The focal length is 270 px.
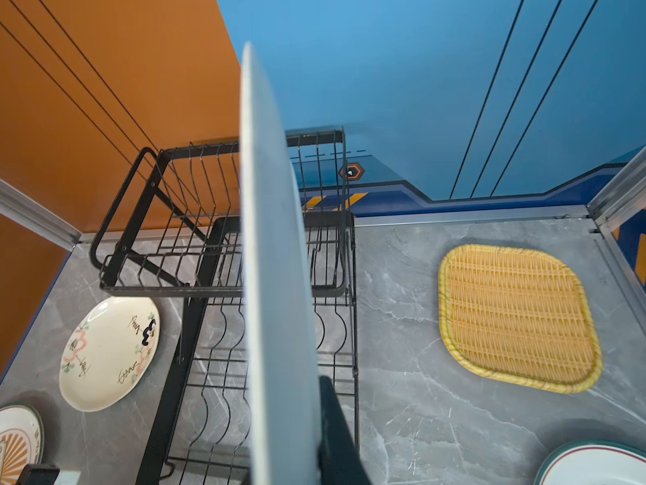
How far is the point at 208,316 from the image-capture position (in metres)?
0.520

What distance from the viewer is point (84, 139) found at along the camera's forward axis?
0.447 m

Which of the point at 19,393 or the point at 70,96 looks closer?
the point at 70,96

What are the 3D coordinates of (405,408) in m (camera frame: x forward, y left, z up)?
(0.409, -0.119, -0.226)

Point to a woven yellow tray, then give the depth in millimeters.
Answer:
[514,315], 447 millimeters

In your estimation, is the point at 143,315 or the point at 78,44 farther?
the point at 143,315

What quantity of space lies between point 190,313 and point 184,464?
8.22 inches

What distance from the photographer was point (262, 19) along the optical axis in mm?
304

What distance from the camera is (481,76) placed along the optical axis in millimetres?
358

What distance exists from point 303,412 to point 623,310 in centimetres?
58.5

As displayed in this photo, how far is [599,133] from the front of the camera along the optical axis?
427 mm

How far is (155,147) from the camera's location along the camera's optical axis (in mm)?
460

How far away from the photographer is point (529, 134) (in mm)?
430

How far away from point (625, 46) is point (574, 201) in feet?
0.951

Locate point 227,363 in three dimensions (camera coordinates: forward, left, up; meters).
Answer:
(0.472, 0.171, -0.199)

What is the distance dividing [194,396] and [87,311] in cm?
32.4

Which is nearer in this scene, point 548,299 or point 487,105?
point 487,105

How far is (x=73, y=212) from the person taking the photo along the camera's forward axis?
62.7 centimetres
